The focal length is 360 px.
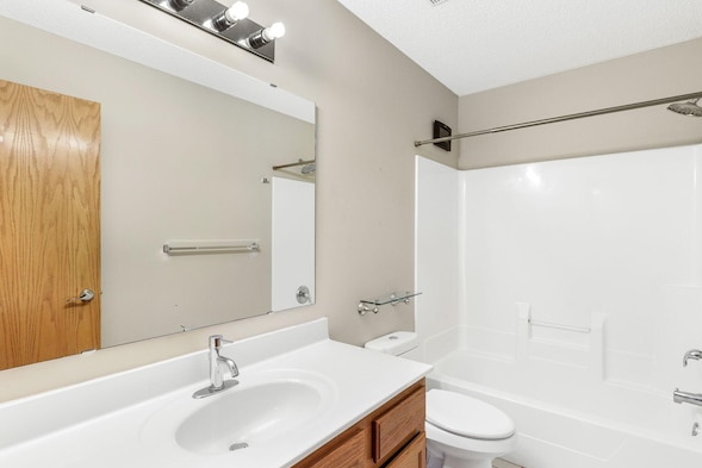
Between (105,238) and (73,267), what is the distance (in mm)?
107

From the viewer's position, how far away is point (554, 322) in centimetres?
254

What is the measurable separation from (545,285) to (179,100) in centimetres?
254

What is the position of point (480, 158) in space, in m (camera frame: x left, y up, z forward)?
(-1.04, 0.60, 2.89)

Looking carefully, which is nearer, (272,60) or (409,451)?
(409,451)

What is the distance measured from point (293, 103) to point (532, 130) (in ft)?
6.38

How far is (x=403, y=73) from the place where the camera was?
228 centimetres

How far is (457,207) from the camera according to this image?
2.95m

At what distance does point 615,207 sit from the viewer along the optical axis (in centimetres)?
236

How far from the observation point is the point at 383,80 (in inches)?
82.6

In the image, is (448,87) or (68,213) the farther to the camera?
(448,87)

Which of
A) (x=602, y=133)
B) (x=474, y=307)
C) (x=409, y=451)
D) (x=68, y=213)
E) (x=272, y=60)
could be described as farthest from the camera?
(x=474, y=307)

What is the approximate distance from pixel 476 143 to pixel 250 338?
2.37 meters

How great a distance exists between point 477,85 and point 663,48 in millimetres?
1096

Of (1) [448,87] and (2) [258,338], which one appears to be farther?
(1) [448,87]

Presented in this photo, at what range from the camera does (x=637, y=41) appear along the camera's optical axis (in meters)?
2.13

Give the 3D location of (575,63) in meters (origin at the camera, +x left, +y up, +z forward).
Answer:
(-1.50, 1.14, 2.41)

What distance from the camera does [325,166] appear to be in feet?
5.63

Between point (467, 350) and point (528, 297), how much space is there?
0.63 metres

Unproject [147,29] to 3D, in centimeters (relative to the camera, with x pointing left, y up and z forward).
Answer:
(63, 64, 112)

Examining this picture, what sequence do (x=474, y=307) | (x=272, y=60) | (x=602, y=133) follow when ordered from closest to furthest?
(x=272, y=60) → (x=602, y=133) → (x=474, y=307)

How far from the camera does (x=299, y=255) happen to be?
1.59 meters

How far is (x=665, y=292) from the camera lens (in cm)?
218
